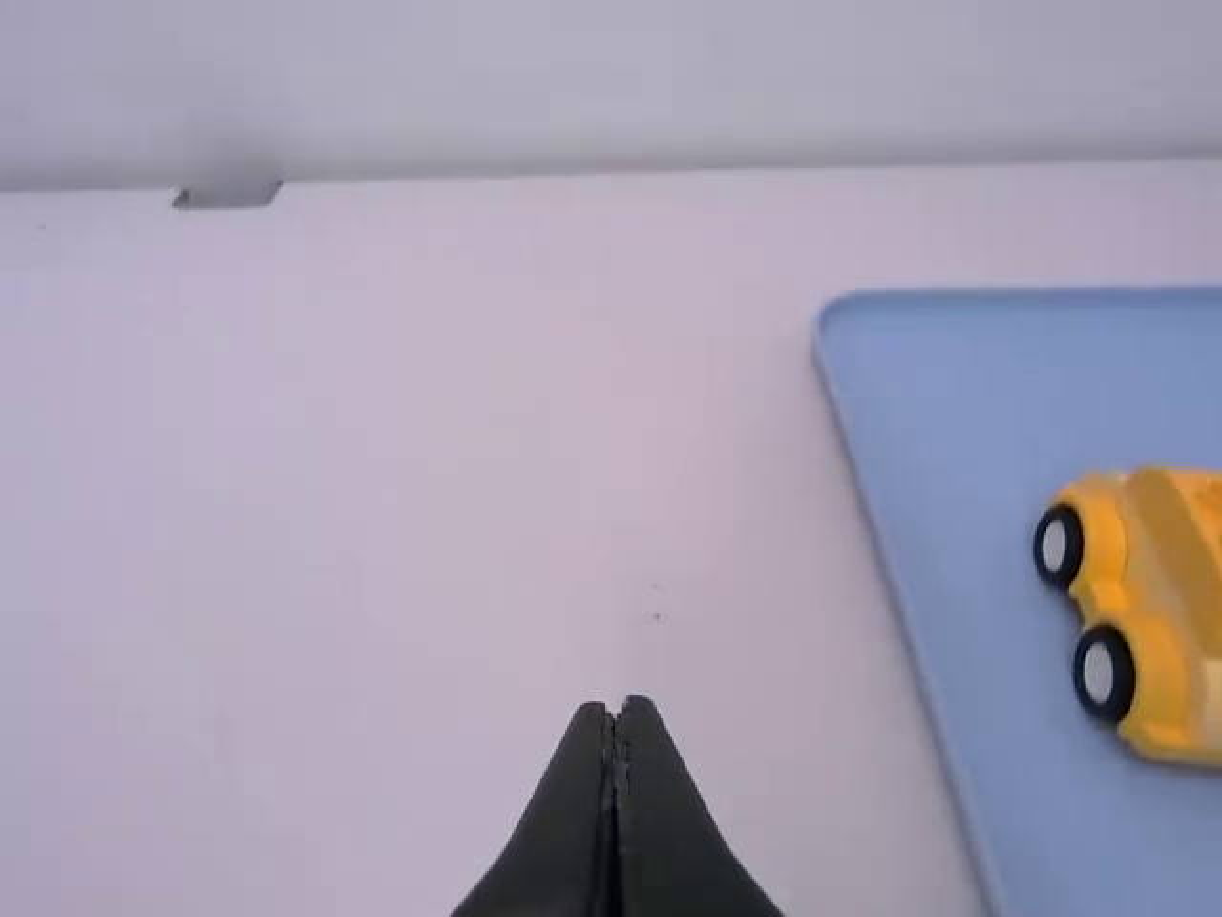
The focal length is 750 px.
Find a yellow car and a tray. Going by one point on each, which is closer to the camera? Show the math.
Yellow car: pixel (1127, 543), depth ~ 23.2 cm
Tray: pixel (978, 400), depth ~ 32.8 cm
Depths: 23.2 < 32.8
Answer: yellow car
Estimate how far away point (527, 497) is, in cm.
29.9
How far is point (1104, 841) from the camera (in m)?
0.202
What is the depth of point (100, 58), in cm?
46.3
